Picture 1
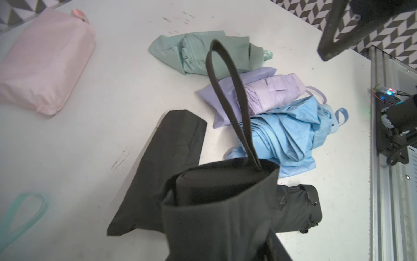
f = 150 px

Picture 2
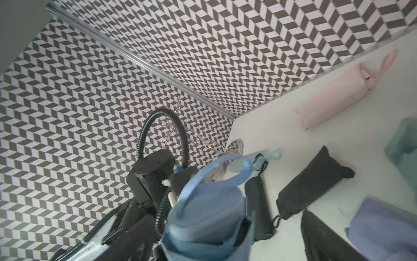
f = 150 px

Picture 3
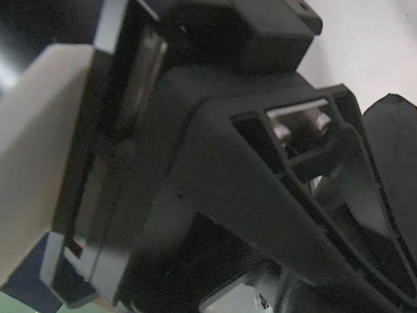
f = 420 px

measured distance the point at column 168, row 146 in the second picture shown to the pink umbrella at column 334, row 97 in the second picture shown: 688 millimetres.
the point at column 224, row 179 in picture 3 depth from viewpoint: 95 millimetres.
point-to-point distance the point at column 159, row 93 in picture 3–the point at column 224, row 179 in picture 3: 21 millimetres.
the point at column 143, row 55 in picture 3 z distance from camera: 103 millimetres.
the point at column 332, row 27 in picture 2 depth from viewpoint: 364 millimetres.
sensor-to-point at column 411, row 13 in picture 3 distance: 244 millimetres.
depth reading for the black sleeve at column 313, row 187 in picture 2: 320 millimetres.
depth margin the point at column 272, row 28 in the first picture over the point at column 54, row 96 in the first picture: 178 millimetres.
